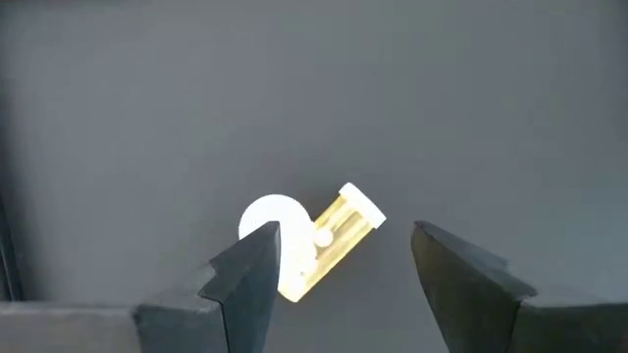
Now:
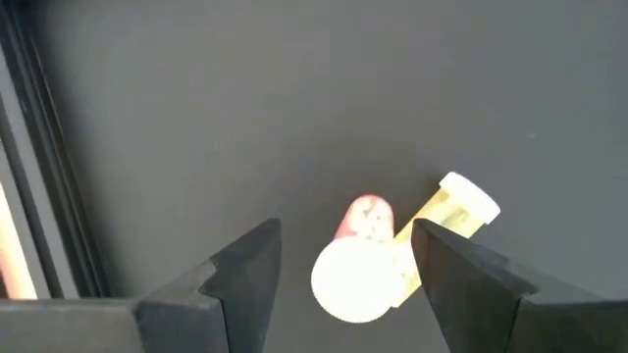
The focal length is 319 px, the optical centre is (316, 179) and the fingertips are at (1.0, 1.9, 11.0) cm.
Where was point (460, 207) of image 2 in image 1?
[354, 212]
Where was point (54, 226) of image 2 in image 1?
out of view
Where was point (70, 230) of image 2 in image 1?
out of view
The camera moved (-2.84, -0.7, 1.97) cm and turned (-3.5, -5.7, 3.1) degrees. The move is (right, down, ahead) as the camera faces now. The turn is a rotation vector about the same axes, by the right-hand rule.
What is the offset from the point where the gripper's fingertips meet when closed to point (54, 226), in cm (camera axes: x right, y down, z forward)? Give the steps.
Match in image 1: out of view, so can't triangulate
Estimated depth ≈ 14.1 cm
Right of the camera ≈ -11.8 cm
Down from the camera ≈ 2.1 cm
From the fingertips = (right, down, depth) − fingertips = (-11.8, 2.1, 14.1) − (1.0, 1.9, 11.0) = (-12.8, 0.2, 3.1) cm
Between the fingers? no
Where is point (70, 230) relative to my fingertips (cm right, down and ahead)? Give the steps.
Match in image 1: out of view, so can't triangulate
Estimated depth ≈ 14.6 cm
Right of the camera ≈ -11.4 cm
Down from the camera ≈ 2.4 cm
From the fingertips = (right, down, depth) − fingertips = (-11.4, 2.4, 14.6) − (1.0, 1.9, 11.0) = (-12.4, 0.5, 3.6) cm
Between the fingers? no
